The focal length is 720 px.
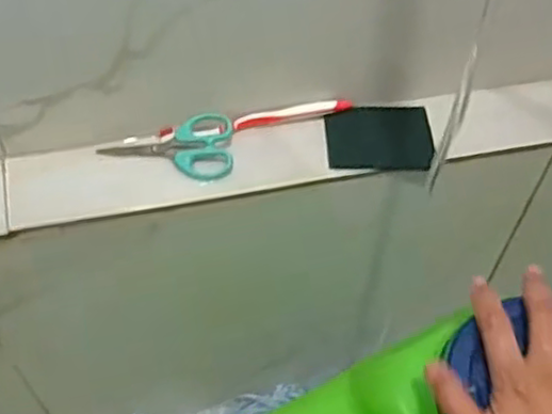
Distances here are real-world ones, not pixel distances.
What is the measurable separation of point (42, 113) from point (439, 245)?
50.5 cm

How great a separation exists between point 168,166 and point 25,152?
129mm

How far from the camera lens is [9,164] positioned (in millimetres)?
651

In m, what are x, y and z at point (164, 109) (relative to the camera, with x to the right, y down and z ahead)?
(-0.104, -0.091, 0.670)

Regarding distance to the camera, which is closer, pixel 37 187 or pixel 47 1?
pixel 47 1

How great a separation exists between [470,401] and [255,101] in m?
0.370

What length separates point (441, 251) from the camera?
35.31 inches

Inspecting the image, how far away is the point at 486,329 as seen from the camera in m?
0.440

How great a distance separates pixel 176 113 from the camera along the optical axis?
2.214ft

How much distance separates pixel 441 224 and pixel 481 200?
0.059m

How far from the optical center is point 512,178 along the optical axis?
32.61 inches

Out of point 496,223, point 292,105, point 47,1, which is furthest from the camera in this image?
point 496,223

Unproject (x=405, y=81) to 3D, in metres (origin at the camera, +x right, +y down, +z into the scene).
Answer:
(0.127, -0.123, 0.694)

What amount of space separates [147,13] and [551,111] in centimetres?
42.6

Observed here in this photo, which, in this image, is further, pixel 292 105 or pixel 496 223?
pixel 496 223

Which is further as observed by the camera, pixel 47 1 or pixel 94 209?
pixel 94 209

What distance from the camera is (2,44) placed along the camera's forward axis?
0.571 m

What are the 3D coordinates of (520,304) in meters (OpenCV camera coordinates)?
(0.157, 0.063, 0.458)

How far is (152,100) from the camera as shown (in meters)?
0.662

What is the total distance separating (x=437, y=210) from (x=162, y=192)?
384mm

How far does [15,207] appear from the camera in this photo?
618 mm

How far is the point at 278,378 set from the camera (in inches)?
37.07

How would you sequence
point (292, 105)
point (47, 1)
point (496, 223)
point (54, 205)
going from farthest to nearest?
point (496, 223), point (292, 105), point (54, 205), point (47, 1)
